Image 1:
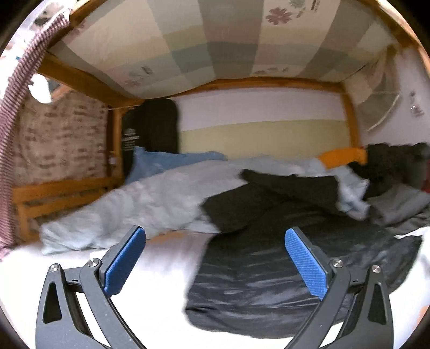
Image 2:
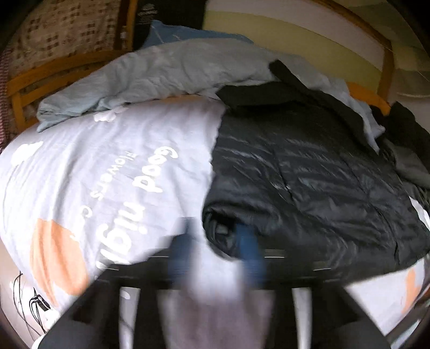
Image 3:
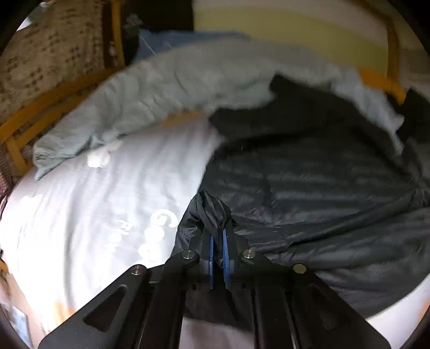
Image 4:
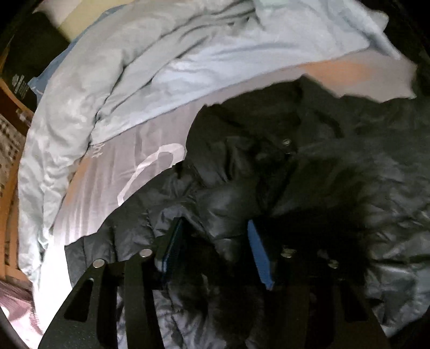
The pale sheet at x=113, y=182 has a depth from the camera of 24 cm.
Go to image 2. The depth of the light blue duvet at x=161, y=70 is 51 cm.
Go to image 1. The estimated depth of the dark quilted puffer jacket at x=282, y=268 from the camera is 29 cm.
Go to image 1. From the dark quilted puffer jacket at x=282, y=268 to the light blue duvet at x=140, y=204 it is 62 cm.
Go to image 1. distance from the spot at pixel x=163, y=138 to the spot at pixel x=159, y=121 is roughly 14 cm
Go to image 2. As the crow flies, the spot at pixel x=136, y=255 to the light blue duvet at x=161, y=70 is 64 cm.
